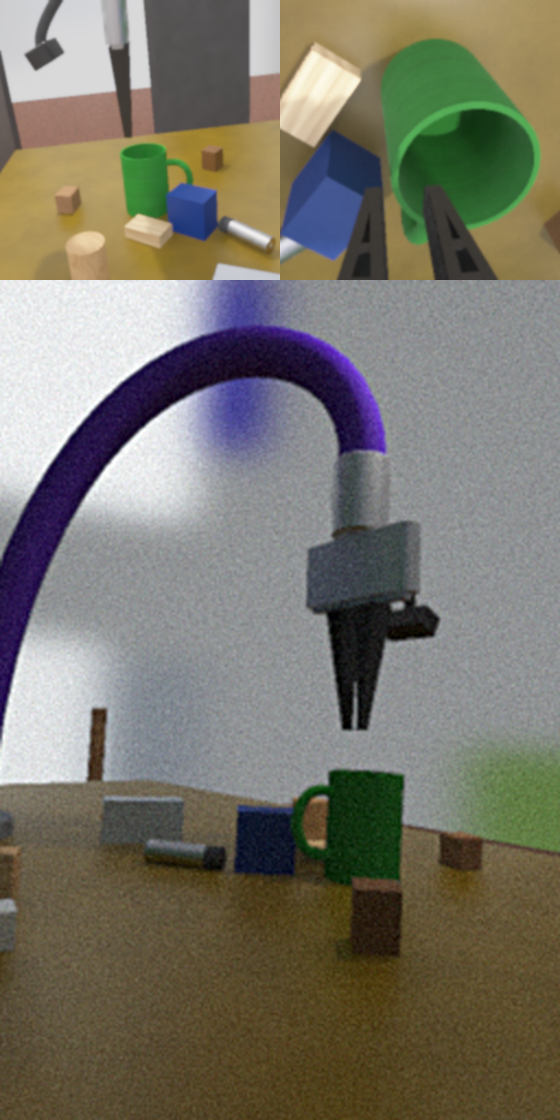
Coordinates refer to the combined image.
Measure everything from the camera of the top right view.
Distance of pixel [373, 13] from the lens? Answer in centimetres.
Close to 22.2 cm.
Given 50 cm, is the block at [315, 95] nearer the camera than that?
Yes.
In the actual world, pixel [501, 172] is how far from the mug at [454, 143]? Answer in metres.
About 0.053 m apart.
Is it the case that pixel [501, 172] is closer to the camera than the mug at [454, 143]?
Yes.
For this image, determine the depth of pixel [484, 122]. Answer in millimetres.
Somewhere near 240 mm.
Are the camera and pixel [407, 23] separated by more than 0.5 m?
No.
